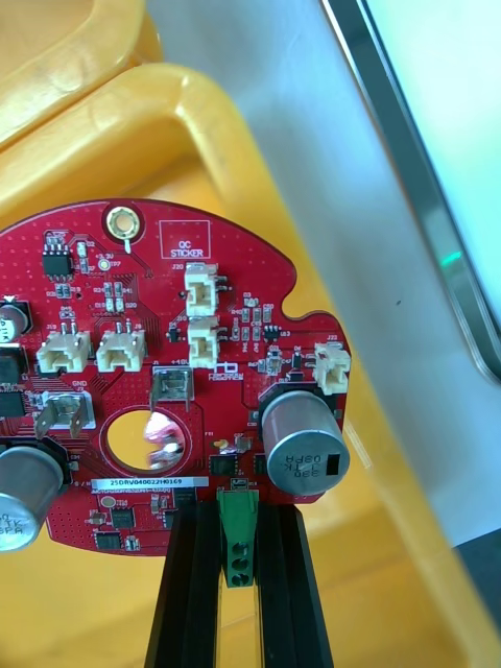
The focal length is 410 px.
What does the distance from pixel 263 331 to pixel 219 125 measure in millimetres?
68

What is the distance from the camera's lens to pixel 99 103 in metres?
0.119

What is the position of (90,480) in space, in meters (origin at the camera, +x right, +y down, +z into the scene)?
(-0.038, 0.040, 0.104)

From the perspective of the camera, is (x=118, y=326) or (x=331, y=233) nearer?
(x=118, y=326)

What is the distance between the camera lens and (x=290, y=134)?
0.607 feet

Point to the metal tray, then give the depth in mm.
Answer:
(415, 194), 191 mm

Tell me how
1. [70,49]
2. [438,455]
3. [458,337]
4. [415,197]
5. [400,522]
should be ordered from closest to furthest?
[70,49] < [400,522] < [415,197] < [458,337] < [438,455]

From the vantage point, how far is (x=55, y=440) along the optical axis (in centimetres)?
10.0

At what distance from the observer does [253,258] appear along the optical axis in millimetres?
87

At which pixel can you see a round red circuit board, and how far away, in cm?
(168, 343), 9.3 cm

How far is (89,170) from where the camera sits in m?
0.134

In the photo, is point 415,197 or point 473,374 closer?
point 415,197

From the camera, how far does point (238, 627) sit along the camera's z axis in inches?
10.67

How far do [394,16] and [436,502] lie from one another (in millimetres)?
258

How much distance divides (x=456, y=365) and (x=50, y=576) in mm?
280

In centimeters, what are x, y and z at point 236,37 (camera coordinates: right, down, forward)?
(-0.2, -12.2, 17.3)

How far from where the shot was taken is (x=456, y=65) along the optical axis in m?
0.173

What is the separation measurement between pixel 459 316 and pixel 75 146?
7.59 inches

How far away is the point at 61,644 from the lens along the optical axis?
28.0 centimetres
